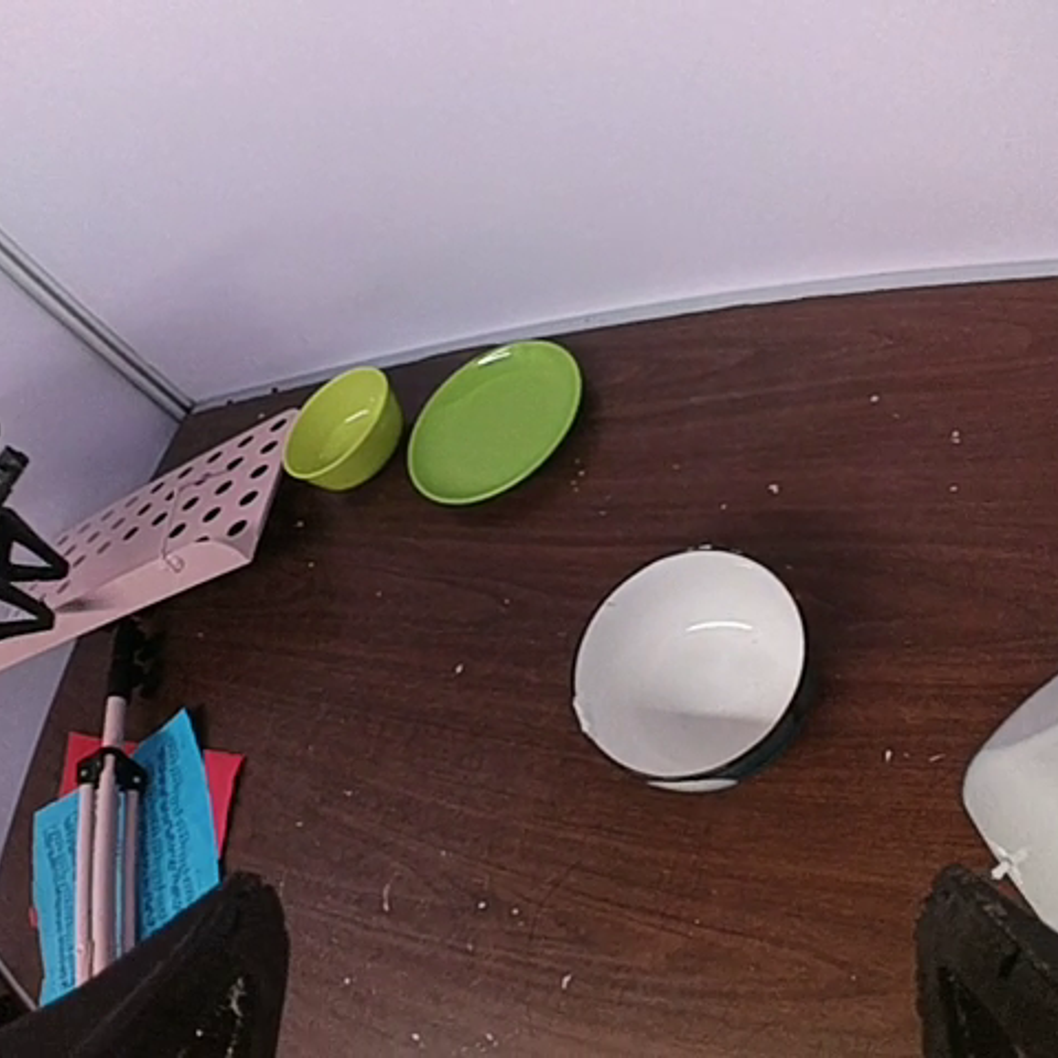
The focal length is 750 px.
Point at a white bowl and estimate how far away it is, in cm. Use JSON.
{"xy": [691, 660], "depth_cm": 37.8}
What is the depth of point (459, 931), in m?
0.370
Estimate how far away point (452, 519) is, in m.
0.541
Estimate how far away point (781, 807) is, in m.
0.336
